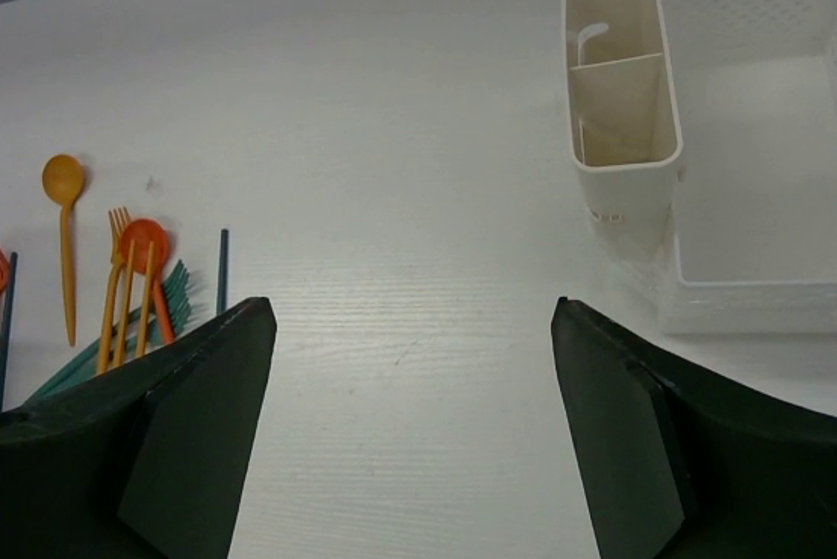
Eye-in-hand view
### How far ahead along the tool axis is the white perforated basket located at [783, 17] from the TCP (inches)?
10.1 in

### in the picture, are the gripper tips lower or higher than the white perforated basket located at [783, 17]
lower

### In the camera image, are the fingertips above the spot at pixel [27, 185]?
no

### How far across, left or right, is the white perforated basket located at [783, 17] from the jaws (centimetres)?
22.9 cm to the right

